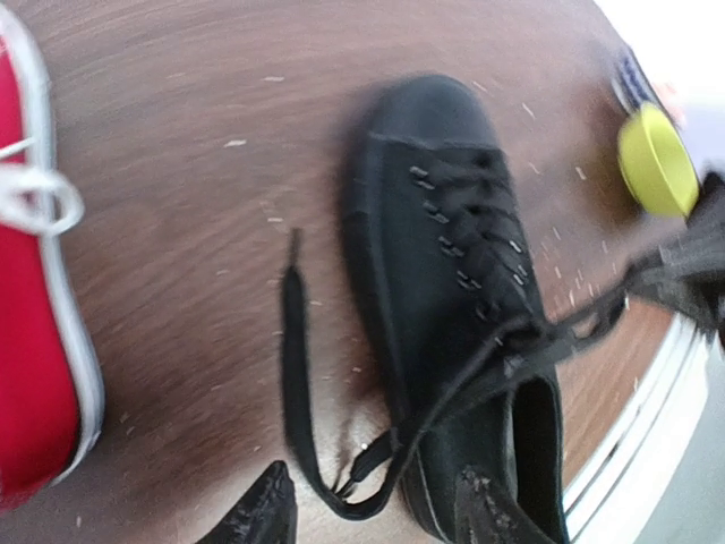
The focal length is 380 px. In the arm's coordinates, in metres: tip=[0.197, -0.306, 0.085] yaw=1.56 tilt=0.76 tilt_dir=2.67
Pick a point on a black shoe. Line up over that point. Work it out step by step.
Black shoe: at (453, 305)
Spot straight below the gripper: (310, 436)
Gap right in the image ≈ 0.049 m
Gap up in the image ≈ 0.057 m
Image right, in the arm's axes = (cos(yaw), sin(yaw)) = (cos(1.56), sin(1.56)) = (0.011, 1.000)
Image up, in the arm's axes = (-sin(yaw), cos(yaw)) = (-1.000, 0.011)
Move = gap right × image right + gap up × image up = 0.049 × (0.011, 1.000) + 0.057 × (-1.000, 0.011) = (-0.056, 0.050) m
New position = tip + move = (0.197, -0.306) + (-0.056, 0.050) = (0.141, -0.256) m
Distance to move = √((-0.056)² + 0.050²) = 0.075 m
Lined up already (within 0.02 m)? 0.075 ≥ 0.02, so no
